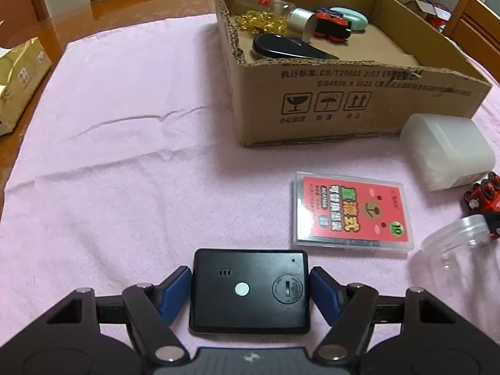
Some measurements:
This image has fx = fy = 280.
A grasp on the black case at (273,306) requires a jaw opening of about 6.3 centimeters.
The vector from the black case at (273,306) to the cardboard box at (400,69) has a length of 17.6 centimeters.
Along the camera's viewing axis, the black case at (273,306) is 13.8 centimeters out.
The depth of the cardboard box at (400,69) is 15.7 centimeters.
